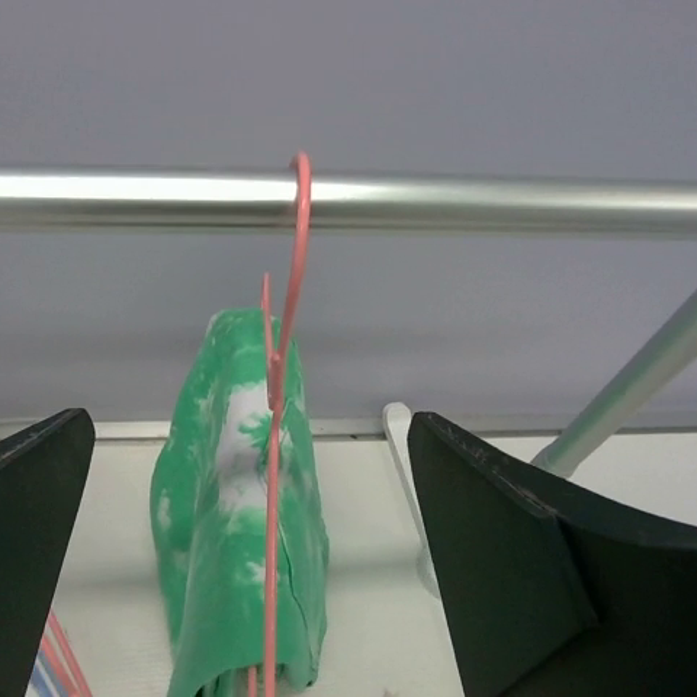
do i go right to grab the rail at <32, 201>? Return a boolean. false
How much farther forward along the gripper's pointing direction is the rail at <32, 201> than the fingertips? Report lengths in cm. 7
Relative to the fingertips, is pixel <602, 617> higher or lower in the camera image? lower
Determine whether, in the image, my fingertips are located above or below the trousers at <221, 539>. above
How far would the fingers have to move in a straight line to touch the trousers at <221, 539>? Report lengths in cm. 18
